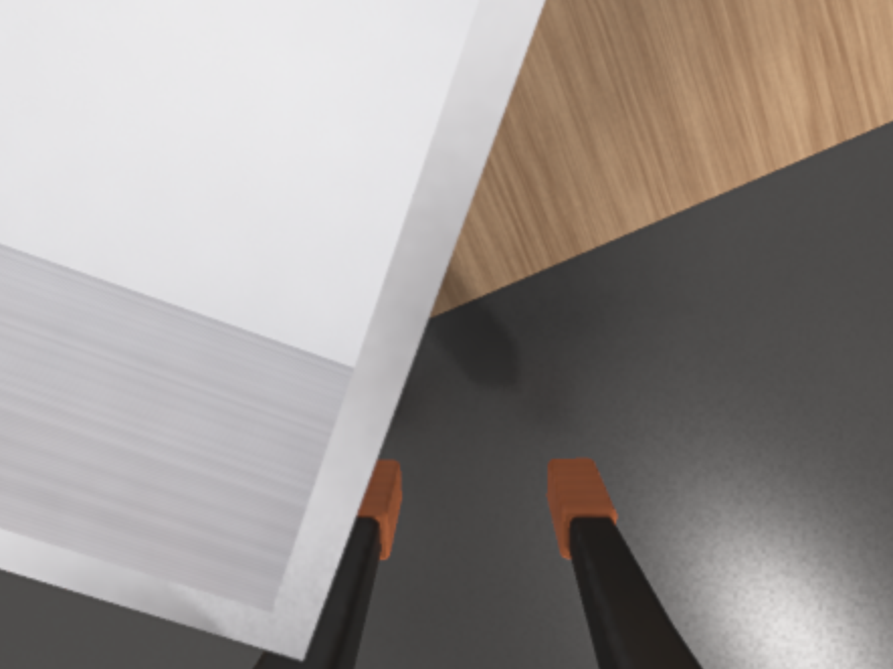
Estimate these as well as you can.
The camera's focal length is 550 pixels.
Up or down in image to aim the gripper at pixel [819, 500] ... down
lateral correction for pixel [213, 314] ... left by 4.7 centimeters
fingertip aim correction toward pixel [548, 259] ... right by 1.3 centimeters / up by 3.7 centimeters
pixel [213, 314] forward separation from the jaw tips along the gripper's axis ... 1.0 centimeters
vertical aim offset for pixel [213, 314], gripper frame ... up by 2.7 centimeters
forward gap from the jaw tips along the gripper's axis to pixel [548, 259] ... 1.3 centimeters
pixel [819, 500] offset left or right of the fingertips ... right by 7.0 centimeters
